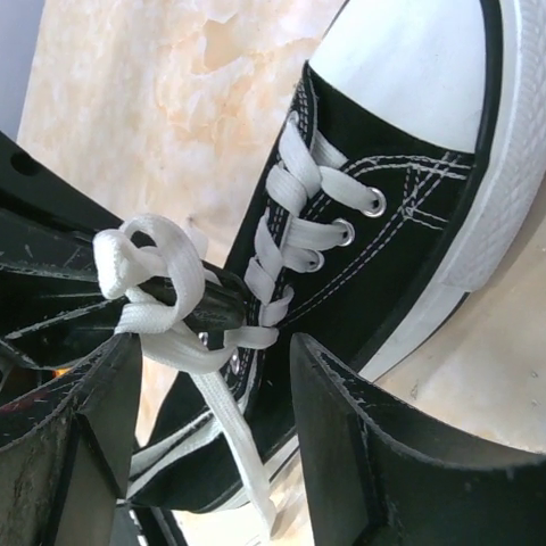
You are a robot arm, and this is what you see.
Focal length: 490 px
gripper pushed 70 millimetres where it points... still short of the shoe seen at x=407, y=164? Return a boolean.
false

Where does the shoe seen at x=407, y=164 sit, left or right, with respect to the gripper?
right

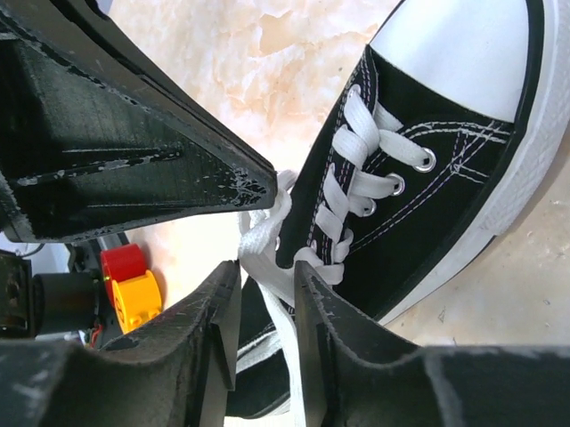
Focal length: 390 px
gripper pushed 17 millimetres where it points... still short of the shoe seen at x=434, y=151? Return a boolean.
true

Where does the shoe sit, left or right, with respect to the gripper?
right

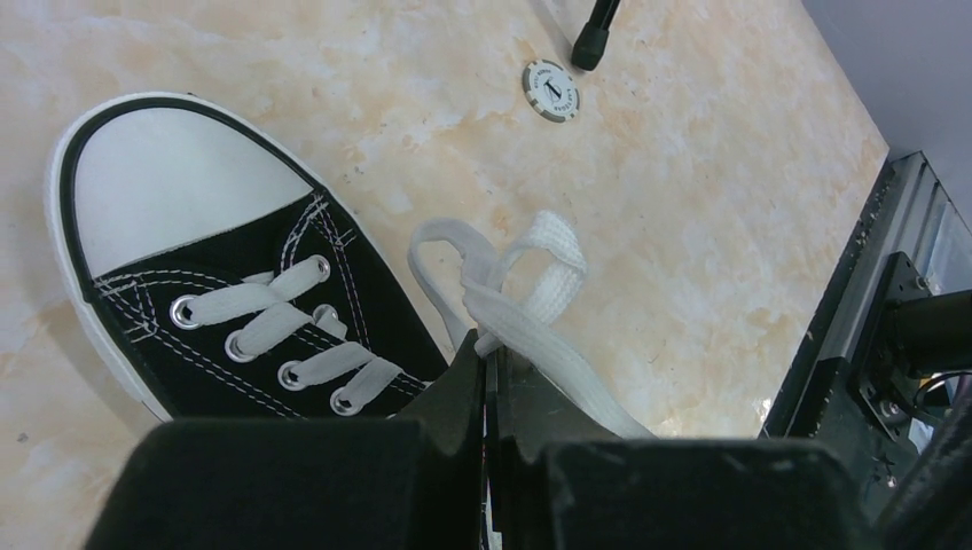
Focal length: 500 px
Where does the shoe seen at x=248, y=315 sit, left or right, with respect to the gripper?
left

